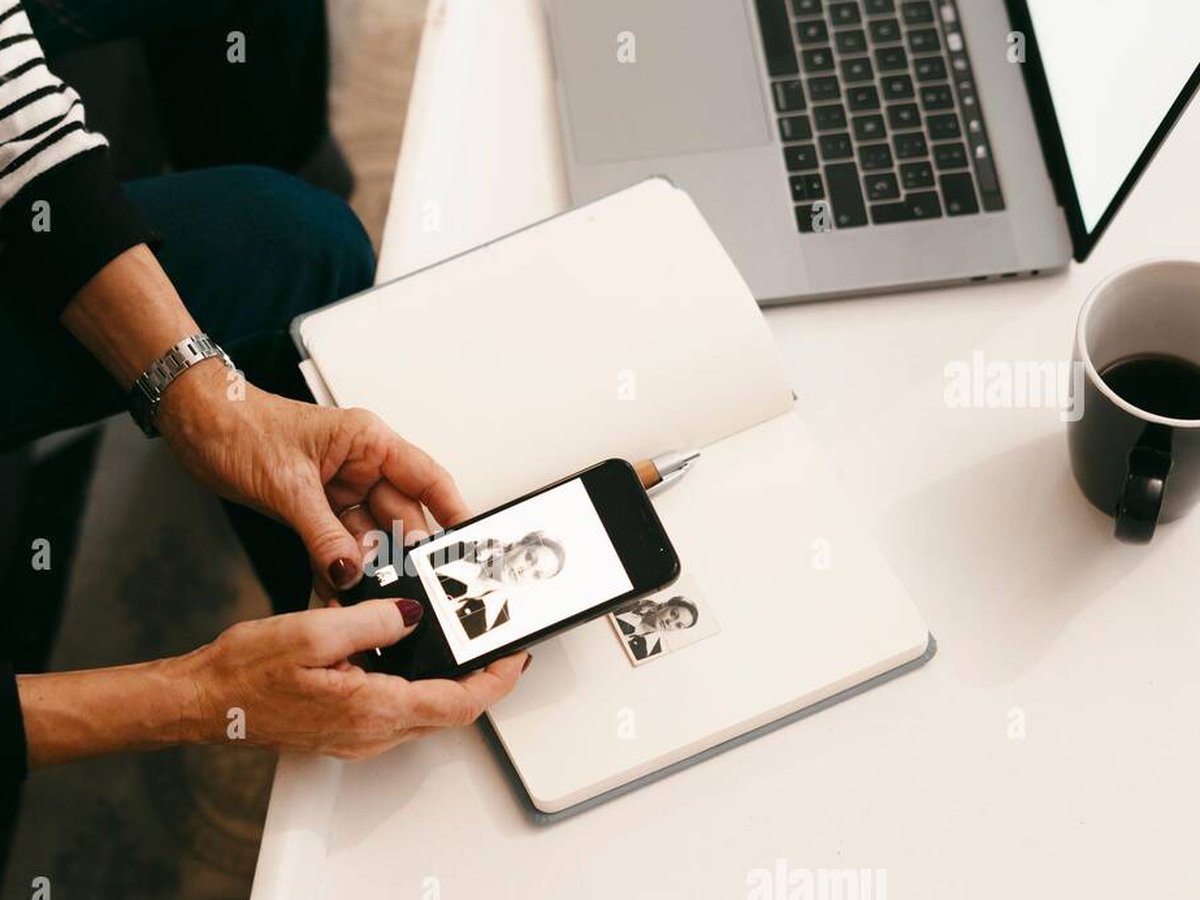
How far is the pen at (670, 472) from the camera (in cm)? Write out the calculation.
Edges: (639, 482), (700, 452)
Actual size across the view ≈ 3.6 cm
Apparent size = √((700 - 639)² + (482 - 452)²) = 68 px
Focal length ≈ 1300 px
Depth = focal length · actual size / apparent size = 1300 · 3.6 / 68 = 68.8 cm
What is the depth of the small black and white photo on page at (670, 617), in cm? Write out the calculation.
Edges: (620, 644), (707, 600)
Actual size across the view ≈ 5.0 cm
Apparent size = √((707 - 620)² + (644 - 600)²) = 97 px
Depth = focal length · actual size / apparent size = 1300 · 5.0 / 97 = 67.0 cm
